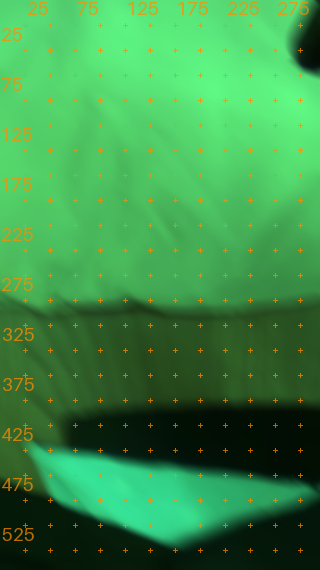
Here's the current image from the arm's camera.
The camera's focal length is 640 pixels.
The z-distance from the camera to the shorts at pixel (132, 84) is 38.7 centimetres.
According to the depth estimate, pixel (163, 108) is 38.9 centimetres from the camera.
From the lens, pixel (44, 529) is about 38.1 centimetres away.
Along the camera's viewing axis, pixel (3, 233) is 38.5 centimetres out.
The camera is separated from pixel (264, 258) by 39.6 centimetres.
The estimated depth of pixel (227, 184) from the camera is 39.3 centimetres.
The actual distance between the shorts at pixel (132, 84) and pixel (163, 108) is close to 2.2 centimetres.
